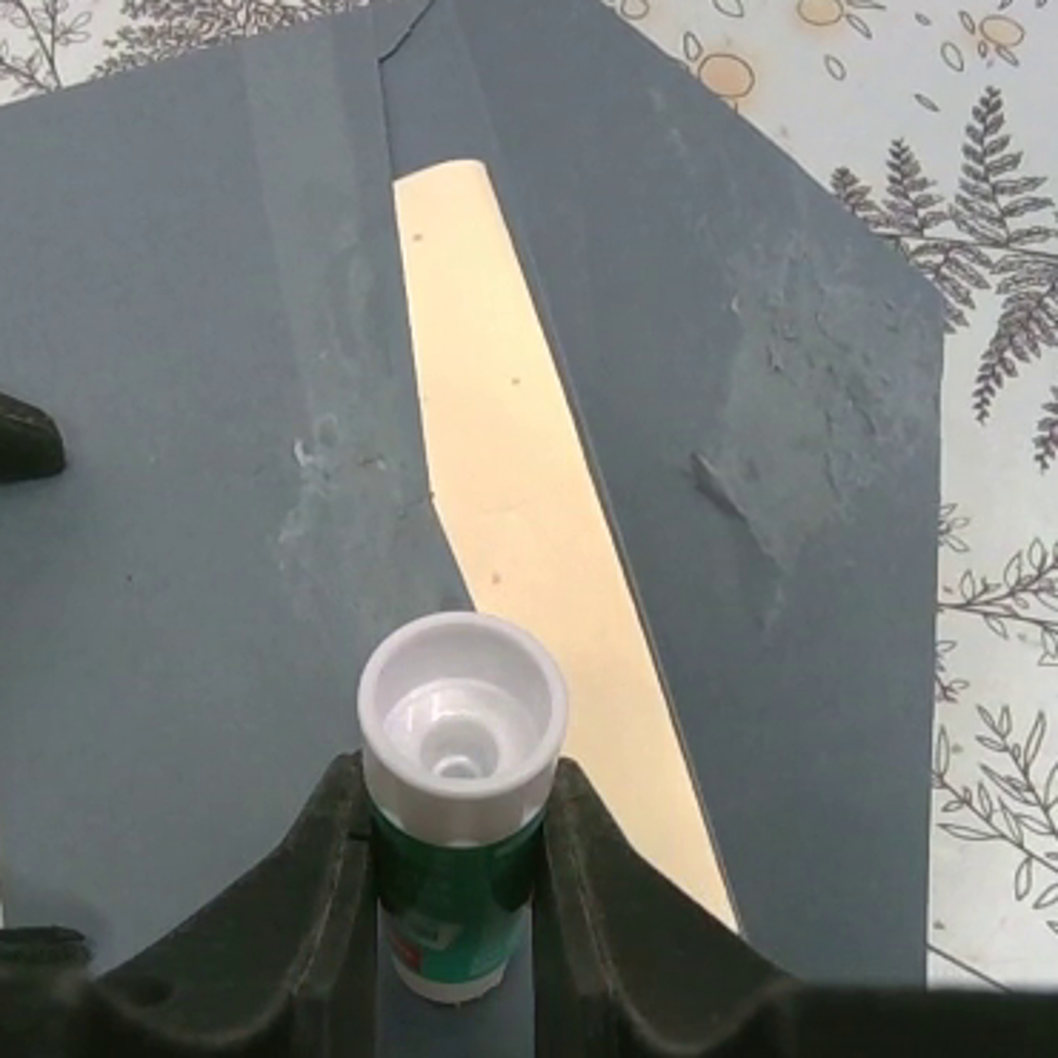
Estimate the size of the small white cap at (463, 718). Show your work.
Physical size ≈ 2.2 cm
Endpoints: (463, 613), (463, 844)
Apparent size = 844 - 613 = 231 px
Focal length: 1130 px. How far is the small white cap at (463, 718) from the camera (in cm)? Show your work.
Distance = focal length × physical size / apparent size = 1130 × 2.2 / 231 = 10.8 cm
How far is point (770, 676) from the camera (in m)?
0.17
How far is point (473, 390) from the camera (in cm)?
19.5
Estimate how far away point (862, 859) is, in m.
0.16
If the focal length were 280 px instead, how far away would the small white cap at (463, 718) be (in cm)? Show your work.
Distance = focal length × physical size / apparent size = 280 × 2.2 / 231 = 2.7 cm
